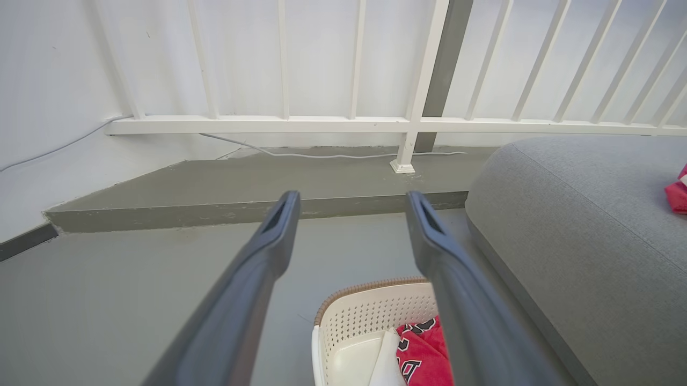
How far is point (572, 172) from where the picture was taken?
46 centimetres
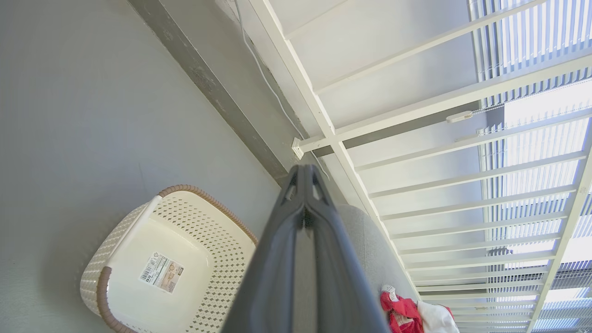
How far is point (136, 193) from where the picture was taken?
44 centimetres
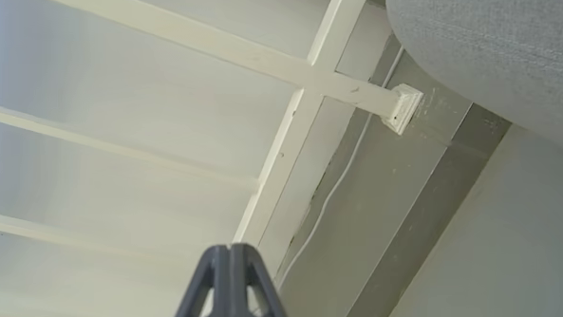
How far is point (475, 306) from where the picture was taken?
63 centimetres
